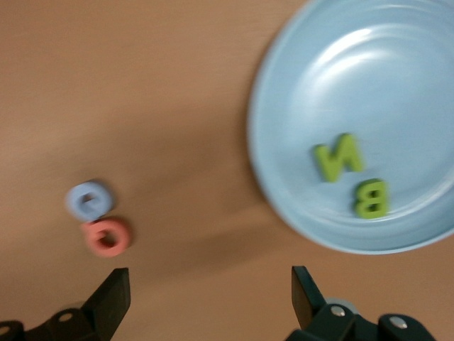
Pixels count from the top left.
- the blue plate at pixel (397, 85) fingertip range: 7 inches
